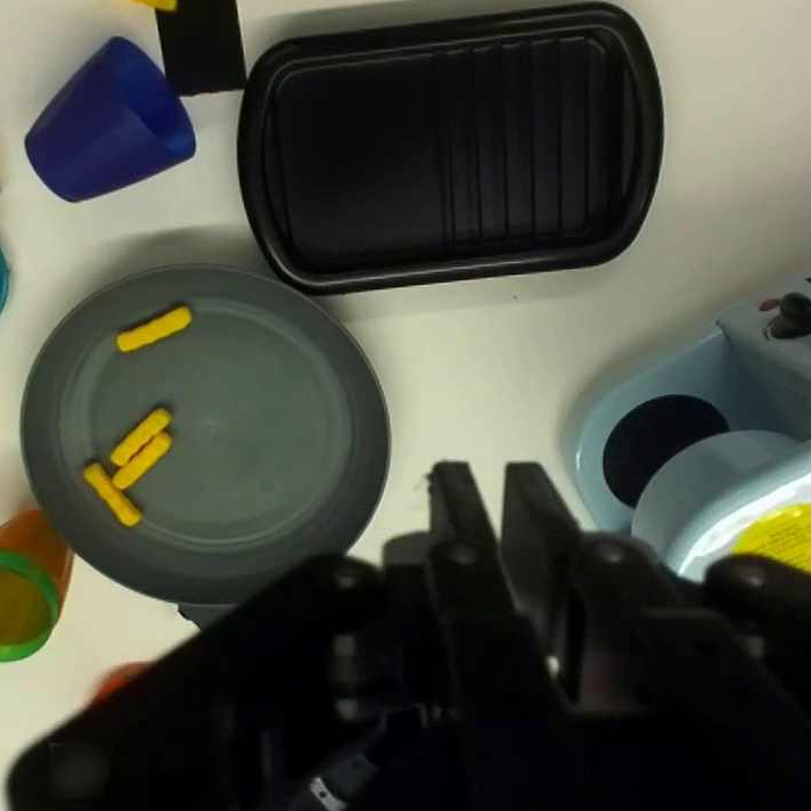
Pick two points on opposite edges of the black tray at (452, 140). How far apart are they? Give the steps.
Real size: about 25.8 cm
Edge pixels: (241, 175), (662, 126)
Apparent size = sqrt((662 - 241)^2 + (175 - 126)^2) = 424 px
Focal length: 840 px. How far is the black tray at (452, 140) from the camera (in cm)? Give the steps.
Distance from the camera = focal length * real size / apparent size = 840 * 25.8 / 424 = 51.1 cm
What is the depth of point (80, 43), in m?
0.51
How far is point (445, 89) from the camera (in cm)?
51.6
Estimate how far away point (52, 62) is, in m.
0.52
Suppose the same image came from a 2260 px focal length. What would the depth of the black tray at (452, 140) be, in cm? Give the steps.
Distance from the camera = focal length * real size / apparent size = 2260 * 25.8 / 424 = 137.5 cm
